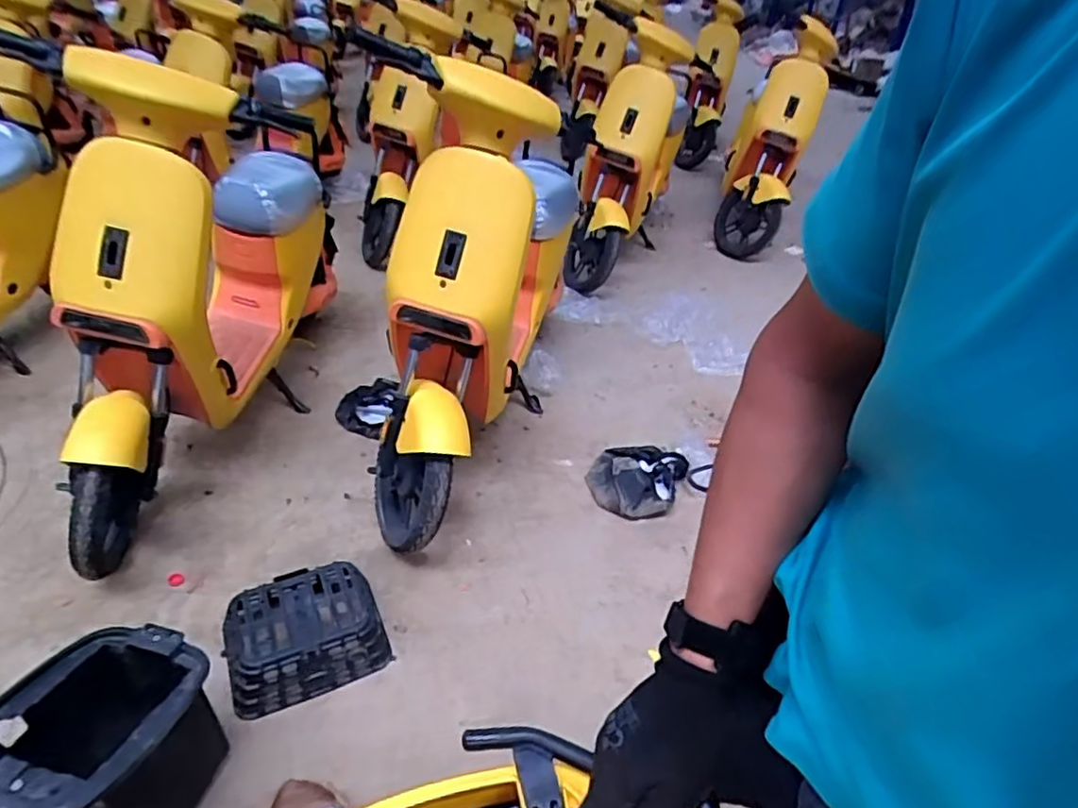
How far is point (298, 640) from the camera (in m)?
1.284
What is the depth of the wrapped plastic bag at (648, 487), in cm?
184.3
